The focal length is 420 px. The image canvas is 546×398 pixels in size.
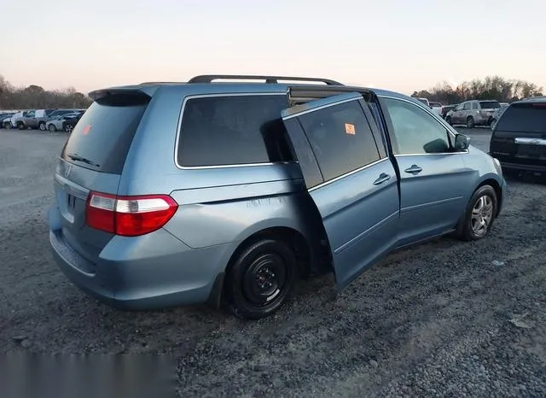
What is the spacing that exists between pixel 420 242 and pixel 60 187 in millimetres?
3556

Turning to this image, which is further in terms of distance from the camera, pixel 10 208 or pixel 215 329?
pixel 10 208

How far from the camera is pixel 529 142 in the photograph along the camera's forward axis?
8023 millimetres

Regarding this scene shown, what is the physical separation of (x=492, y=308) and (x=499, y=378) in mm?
995

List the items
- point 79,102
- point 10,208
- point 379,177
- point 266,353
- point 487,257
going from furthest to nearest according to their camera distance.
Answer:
point 79,102, point 10,208, point 487,257, point 379,177, point 266,353

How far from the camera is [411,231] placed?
4.29 metres

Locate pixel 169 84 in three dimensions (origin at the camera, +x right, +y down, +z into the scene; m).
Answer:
(-0.76, -0.84, 3.07)

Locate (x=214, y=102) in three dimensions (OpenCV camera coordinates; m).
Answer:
(-0.43, -0.71, 3.09)

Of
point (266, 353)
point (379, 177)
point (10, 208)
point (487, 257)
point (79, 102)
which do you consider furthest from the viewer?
point (79, 102)

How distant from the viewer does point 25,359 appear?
2914 millimetres

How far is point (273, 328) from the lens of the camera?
3299 mm

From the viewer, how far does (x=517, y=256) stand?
4664 mm

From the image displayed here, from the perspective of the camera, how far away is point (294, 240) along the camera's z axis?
351 cm

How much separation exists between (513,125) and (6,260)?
898cm

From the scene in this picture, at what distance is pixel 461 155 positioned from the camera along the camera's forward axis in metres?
4.80

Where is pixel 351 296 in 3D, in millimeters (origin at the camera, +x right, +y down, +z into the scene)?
(719, 890, 3799)

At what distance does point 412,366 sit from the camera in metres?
2.79

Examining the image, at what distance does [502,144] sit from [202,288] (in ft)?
25.9

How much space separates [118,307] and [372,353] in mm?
1778

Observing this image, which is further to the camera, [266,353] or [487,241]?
[487,241]

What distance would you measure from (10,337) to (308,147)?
2696mm

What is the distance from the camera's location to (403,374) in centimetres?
271

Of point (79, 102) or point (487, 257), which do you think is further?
point (79, 102)
